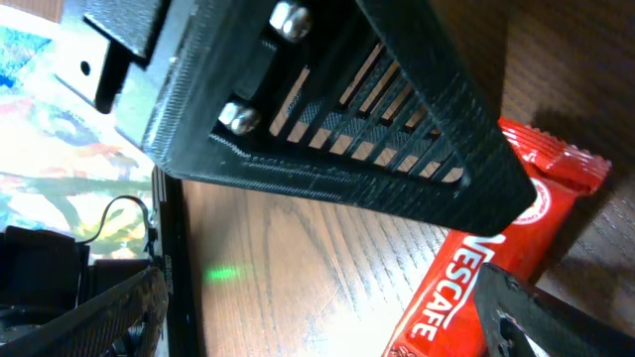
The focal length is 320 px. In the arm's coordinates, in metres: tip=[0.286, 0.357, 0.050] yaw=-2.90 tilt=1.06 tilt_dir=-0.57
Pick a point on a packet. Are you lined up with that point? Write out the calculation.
Packet: pixel (438, 330)
Spot straight below the gripper: (429, 286)
Gap right in the picture ~ 0.018 m
Gap up in the picture ~ -0.012 m
Picture right, in the arm's axes = (cos(yaw), sin(yaw)) = (cos(-2.90), sin(-2.90)) = (-0.971, -0.239)
Picture up, in the arm's axes = (-sin(yaw), cos(yaw)) = (0.239, -0.971)
Move = gap right * picture right + gap up * picture up = 0.018 * (-0.971, -0.239) + (-0.012) * (0.239, -0.971) = (-0.020, 0.007) m
Target = tip + move = (0.286, 0.357) + (-0.020, 0.007) = (0.266, 0.364) m
Length of the move = sqrt((-0.020)**2 + 0.007**2) = 0.021 m
Lined up (within 0.02 m)? 0.021 >= 0.02, so no
